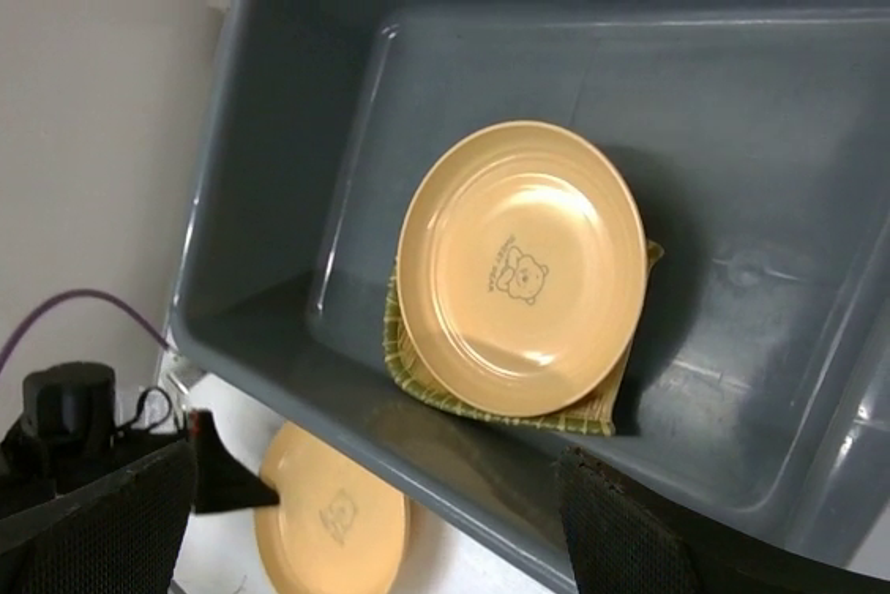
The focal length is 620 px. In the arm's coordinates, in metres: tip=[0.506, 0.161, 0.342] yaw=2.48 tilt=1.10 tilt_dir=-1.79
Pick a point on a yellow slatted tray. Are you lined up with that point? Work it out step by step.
Yellow slatted tray: pixel (594, 414)
Where the gripper would land if lowered vertically: (718, 432)
Gap right in the image ~ -0.068 m
Gap up in the image ~ 0.011 m
Image right, in the arm's axes = (cos(yaw), sin(yaw)) = (cos(2.48), sin(2.48)) = (-0.789, 0.614)
Image up, in the arm's axes = (-sin(yaw), cos(yaw)) = (-0.614, -0.789)
Move = gap right * image right + gap up * image up = -0.068 * (-0.789, 0.614) + 0.011 * (-0.614, -0.789) = (0.047, -0.050) m
New position = tip + move = (0.506, 0.161) + (0.047, -0.050) = (0.553, 0.111) m
Distance to move = sqrt(0.047**2 + (-0.050)**2) = 0.069 m
Lined up (within 0.02 m)? 0.069 >= 0.02, so no
